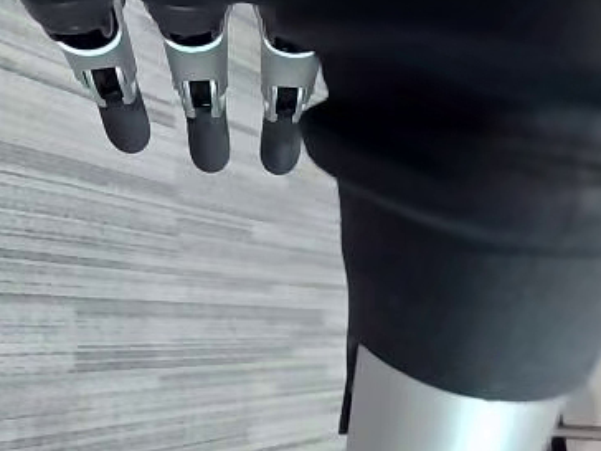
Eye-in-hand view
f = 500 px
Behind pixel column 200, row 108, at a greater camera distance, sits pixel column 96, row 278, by 439 mm.
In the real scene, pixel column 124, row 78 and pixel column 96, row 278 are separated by 508 mm, point to point.
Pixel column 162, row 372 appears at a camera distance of 653 mm.
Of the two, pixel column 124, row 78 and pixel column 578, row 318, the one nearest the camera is pixel column 578, row 318.
